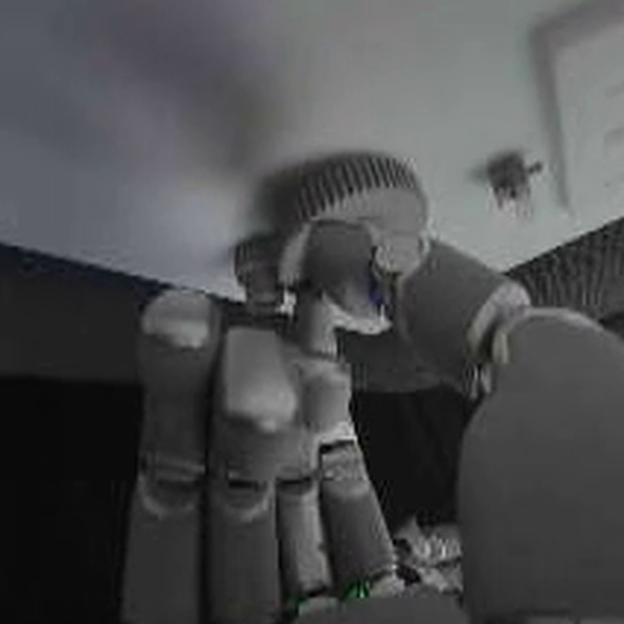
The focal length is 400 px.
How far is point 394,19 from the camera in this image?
8.7cm

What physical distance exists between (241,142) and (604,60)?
11.2 cm

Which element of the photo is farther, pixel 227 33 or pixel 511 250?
pixel 511 250

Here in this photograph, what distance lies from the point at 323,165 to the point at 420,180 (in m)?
0.041

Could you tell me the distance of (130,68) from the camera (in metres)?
0.086

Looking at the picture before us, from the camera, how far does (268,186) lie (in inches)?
5.38

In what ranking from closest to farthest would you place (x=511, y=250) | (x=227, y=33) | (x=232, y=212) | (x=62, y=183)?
1. (x=227, y=33)
2. (x=62, y=183)
3. (x=232, y=212)
4. (x=511, y=250)

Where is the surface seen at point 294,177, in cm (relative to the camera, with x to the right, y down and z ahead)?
(-0.7, -3.7, 13.5)

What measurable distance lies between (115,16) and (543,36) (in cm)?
10.9

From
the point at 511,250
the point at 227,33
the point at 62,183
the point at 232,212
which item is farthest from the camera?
the point at 511,250

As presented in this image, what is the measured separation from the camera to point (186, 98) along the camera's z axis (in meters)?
0.098

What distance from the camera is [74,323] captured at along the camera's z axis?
186mm

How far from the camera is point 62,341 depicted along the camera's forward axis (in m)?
0.200

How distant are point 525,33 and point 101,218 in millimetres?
140

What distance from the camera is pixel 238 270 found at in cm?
16.1

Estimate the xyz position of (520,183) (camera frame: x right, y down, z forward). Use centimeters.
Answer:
(8.0, -4.3, 13.9)

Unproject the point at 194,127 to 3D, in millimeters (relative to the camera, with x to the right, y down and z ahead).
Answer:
(-34, -42, 108)

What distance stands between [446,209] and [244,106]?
10.2cm

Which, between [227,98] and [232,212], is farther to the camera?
[232,212]

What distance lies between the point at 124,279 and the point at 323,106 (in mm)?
107

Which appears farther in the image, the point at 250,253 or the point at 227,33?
the point at 250,253

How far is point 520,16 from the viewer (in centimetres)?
8.5

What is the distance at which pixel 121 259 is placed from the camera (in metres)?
0.151
